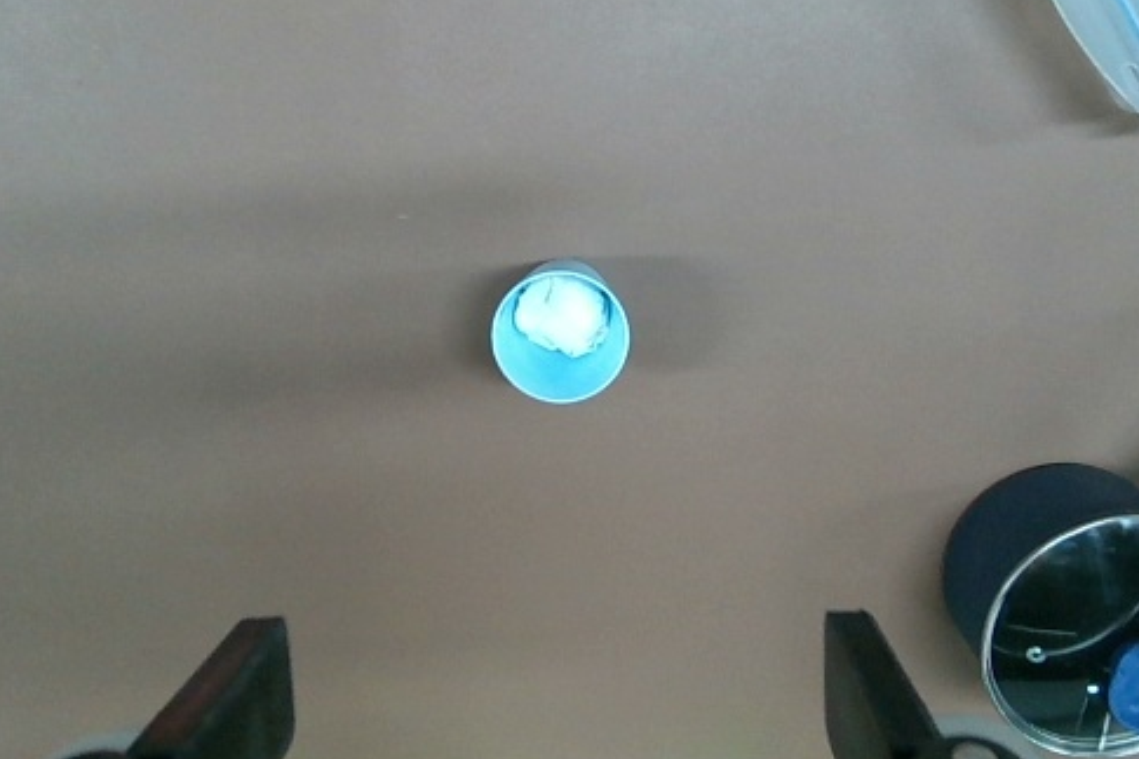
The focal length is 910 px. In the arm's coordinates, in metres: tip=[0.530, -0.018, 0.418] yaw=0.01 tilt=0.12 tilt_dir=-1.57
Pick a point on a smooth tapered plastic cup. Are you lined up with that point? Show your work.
Smooth tapered plastic cup: pixel (550, 374)
Where the gripper would land: (596, 231)
Gap right in the picture ≈ -0.029 m
Gap up in the picture ≈ -0.081 m
Picture right, in the arm's axes = (cos(yaw), sin(yaw)) = (cos(0.01), sin(0.01)) = (1.000, 0.010)
Picture up, in the arm's axes = (-sin(yaw), cos(yaw)) = (-0.010, 1.000)
Move = gap right × picture right + gap up × picture up = -0.029 × (1.000, 0.010) + (-0.081) × (-0.010, 1.000) = (-0.028, -0.081) m
Target = tip + move = (0.530, -0.018) + (-0.028, -0.081) = (0.502, -0.099) m
Length of the move = √((-0.028)² + (-0.081)²) = 0.086 m
Lined up (within 0.02 m)? 0.086 ≥ 0.02, so no
